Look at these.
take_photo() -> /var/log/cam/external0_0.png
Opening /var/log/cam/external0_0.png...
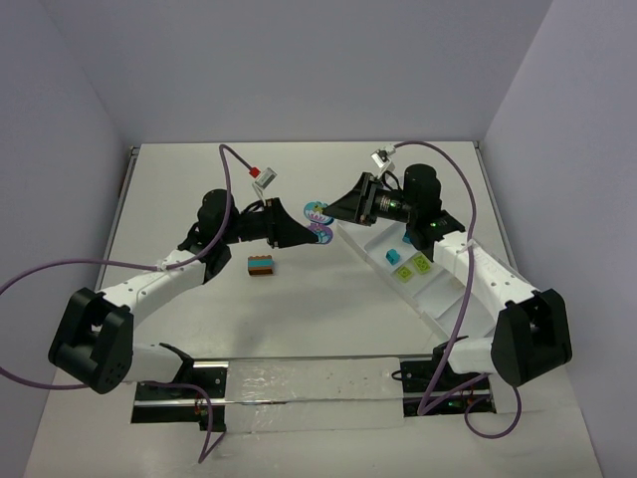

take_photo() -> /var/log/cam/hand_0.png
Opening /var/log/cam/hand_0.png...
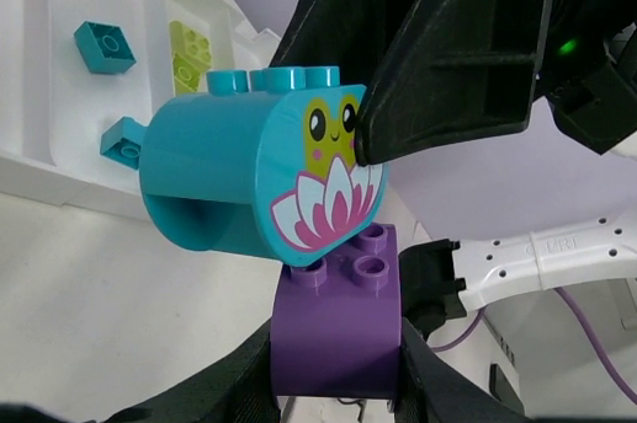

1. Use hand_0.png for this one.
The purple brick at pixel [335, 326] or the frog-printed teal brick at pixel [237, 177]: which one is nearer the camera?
the frog-printed teal brick
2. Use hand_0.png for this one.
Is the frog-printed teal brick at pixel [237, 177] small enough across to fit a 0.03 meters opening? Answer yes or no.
no
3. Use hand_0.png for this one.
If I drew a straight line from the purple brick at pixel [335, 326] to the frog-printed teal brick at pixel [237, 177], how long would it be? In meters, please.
0.046 meters
